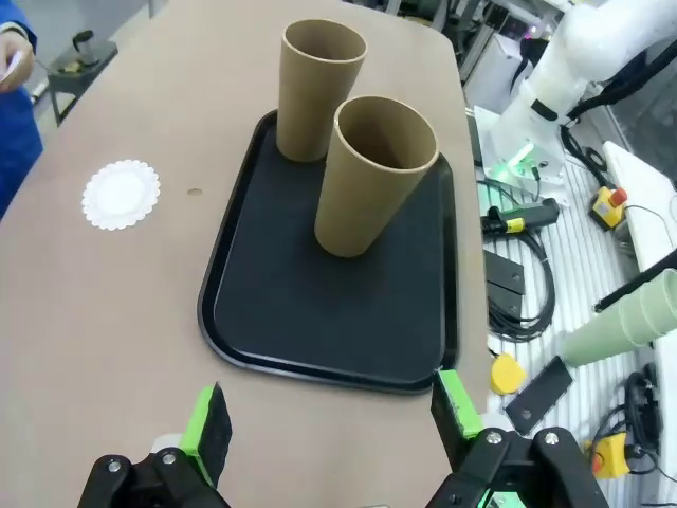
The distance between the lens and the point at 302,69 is 12.8in.
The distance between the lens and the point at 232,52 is 21.3in.
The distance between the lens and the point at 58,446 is 9.9in.
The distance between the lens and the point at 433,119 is 22.2in.
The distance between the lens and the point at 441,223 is 18.1in.
